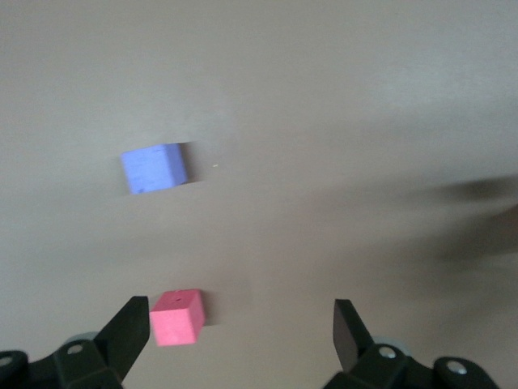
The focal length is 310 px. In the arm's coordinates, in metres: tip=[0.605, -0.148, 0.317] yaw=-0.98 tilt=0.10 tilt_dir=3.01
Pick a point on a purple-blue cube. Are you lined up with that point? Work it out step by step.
Purple-blue cube: at (154, 168)
Where the gripper would land: (269, 203)
Error right in the picture: about -0.151 m
Error up in the picture: about 0.062 m
Picture right, in the arm's axes = (cos(yaw), sin(yaw)) = (cos(-0.98), sin(-0.98)) = (0.557, -0.830)
Picture up, in the arm's axes = (-sin(yaw), cos(yaw)) = (0.830, 0.557)
Move = error right * picture right + error up * picture up = -0.151 * (0.557, -0.830) + 0.062 * (0.830, 0.557) = (-0.033, 0.160) m
Goal = tip + move = (0.605, -0.148) + (-0.033, 0.160) = (0.572, 0.012) m
Distance to move = sqrt((-0.033)^2 + 0.160^2) = 0.163 m
Lined up (within 0.02 m)? 0.163 >= 0.02, so no
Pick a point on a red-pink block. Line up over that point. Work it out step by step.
Red-pink block: at (176, 315)
Where the gripper would land: (269, 203)
Error right in the picture: about -0.138 m
Error up in the picture: about -0.158 m
Picture right, in the arm's axes = (cos(yaw), sin(yaw)) = (cos(-0.98), sin(-0.98)) = (0.557, -0.830)
Picture up, in the arm's axes = (-sin(yaw), cos(yaw)) = (0.830, 0.557)
Move = error right * picture right + error up * picture up = -0.138 * (0.557, -0.830) + (-0.158) * (0.830, 0.557) = (-0.208, 0.027) m
Goal = tip + move = (0.605, -0.148) + (-0.208, 0.027) = (0.397, -0.121) m
Distance to move = sqrt((-0.208)^2 + 0.027^2) = 0.210 m
Already lined up (within 0.02 m)? 0.210 >= 0.02, so no
